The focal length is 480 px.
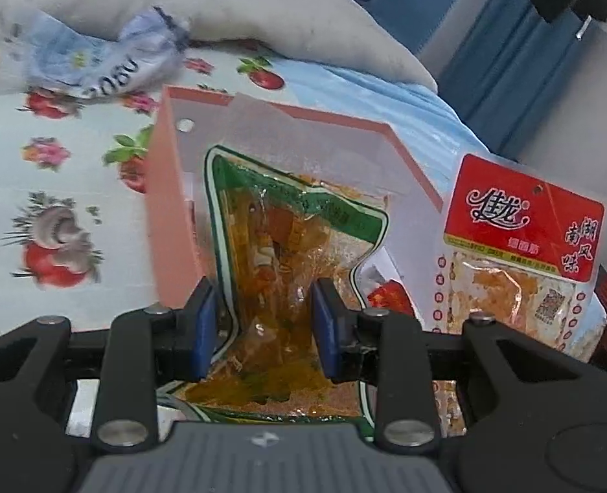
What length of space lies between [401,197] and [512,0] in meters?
2.13

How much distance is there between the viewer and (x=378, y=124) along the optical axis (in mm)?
616

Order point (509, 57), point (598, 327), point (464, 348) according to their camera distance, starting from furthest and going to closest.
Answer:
point (509, 57) > point (598, 327) > point (464, 348)

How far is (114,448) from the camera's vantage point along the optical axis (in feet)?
0.20

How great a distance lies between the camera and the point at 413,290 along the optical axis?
572mm

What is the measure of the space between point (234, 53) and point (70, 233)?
0.53 meters

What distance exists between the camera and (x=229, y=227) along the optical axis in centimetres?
14.7

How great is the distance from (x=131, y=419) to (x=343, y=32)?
98.8cm

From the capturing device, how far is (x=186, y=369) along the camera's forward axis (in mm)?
99

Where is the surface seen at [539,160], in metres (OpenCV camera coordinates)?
(1.238, -0.410, 2.284)

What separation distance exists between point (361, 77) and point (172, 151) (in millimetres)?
656

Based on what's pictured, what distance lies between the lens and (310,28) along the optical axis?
0.89m

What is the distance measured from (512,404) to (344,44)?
962 millimetres

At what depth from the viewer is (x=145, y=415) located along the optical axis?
67 mm

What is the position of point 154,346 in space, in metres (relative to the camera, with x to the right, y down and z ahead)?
(-0.031, 0.022, 0.097)

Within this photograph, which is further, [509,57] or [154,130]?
[509,57]

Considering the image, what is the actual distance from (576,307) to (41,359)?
24.5 cm

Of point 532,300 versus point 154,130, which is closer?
point 532,300

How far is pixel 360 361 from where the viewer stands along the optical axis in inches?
4.18

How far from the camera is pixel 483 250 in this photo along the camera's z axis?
226 mm

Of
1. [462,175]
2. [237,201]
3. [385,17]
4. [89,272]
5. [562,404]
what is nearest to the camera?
[562,404]

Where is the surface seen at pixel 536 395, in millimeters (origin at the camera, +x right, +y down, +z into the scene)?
(39, 26, 72)

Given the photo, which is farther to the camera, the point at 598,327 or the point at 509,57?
the point at 509,57
